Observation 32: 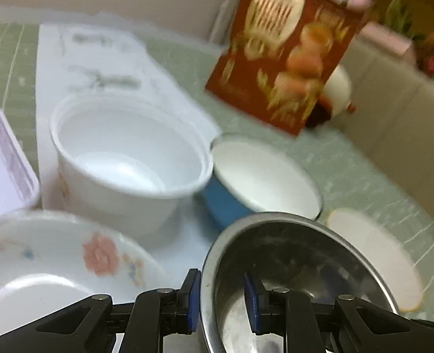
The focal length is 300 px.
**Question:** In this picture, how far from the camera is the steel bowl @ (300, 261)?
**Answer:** 20.5 cm.

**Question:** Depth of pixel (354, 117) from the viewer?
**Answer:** 89.9 cm.

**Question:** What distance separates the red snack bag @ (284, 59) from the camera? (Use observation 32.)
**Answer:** 63.0 cm.

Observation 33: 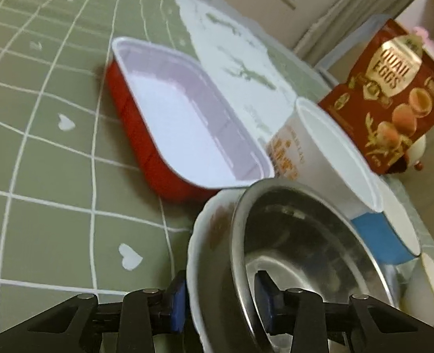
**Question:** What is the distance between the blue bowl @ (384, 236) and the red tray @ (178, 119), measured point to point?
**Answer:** 29.0 cm.

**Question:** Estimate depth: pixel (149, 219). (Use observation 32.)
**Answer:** 25.2 cm.

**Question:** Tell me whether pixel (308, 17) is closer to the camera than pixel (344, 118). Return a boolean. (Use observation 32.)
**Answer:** True

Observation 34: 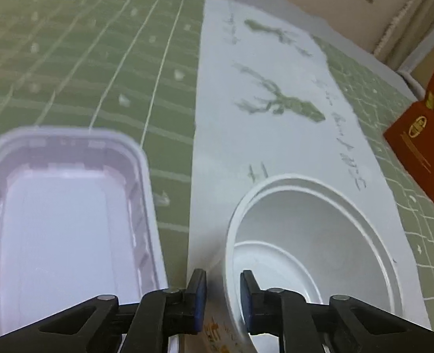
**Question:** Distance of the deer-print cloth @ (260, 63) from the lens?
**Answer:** 47.6 cm.

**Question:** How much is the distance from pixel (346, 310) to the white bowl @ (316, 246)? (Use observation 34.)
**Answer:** 12.3 cm.

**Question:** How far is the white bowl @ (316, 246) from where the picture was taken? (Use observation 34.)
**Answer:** 19.9 cm.

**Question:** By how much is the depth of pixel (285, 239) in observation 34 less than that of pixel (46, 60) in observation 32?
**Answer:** 30.4 cm.

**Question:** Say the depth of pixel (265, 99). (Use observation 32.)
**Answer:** 66.4 cm.

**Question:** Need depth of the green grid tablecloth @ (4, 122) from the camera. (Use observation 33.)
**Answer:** 17.3 cm.

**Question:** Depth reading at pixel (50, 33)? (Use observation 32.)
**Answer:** 63.4 cm.

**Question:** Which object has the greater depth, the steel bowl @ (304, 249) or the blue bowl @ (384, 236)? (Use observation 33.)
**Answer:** The blue bowl.

